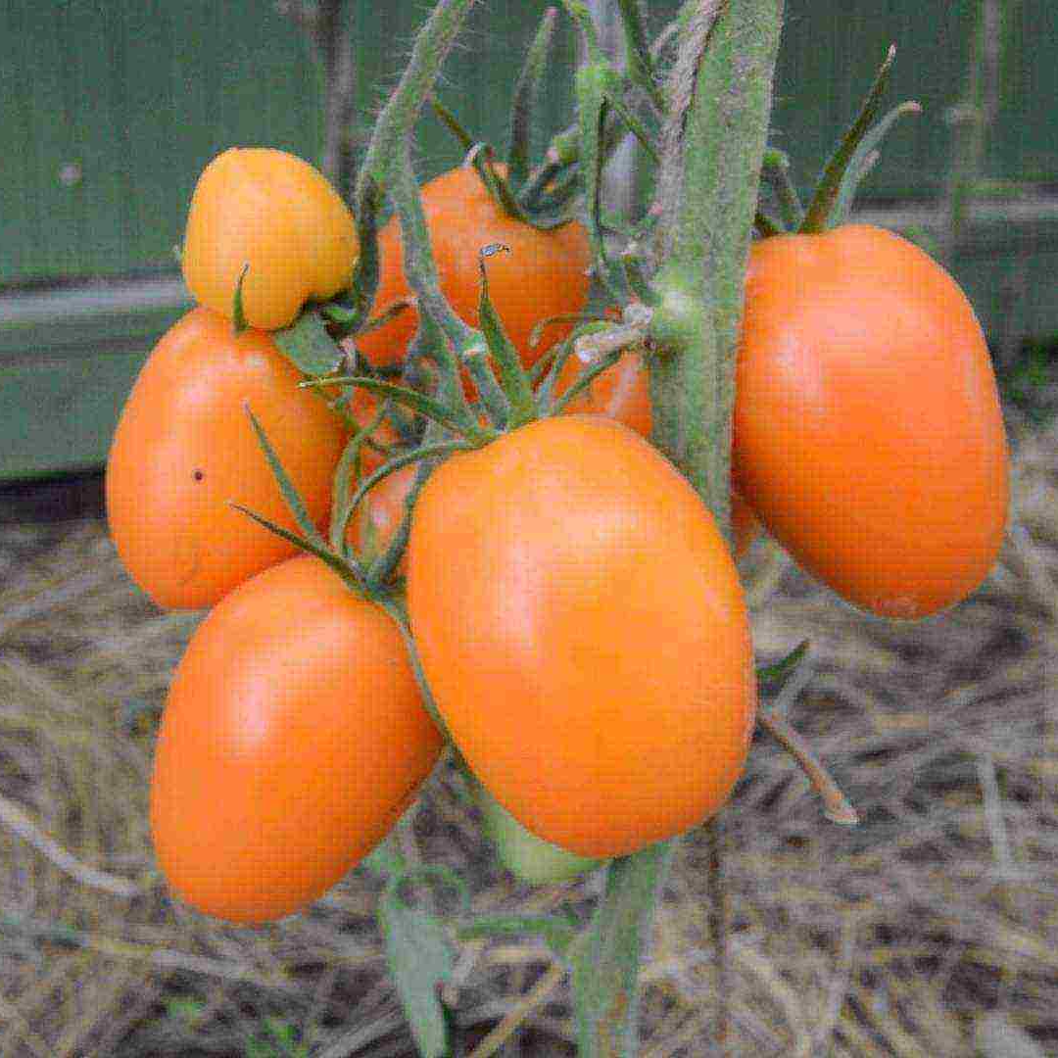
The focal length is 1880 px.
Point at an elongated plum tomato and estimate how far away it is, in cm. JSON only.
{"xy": [584, 635], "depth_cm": 30.5}
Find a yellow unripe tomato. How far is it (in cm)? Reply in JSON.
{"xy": [265, 236], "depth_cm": 33.8}
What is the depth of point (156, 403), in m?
0.367
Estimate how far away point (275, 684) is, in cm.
34.3
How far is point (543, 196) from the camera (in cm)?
37.7
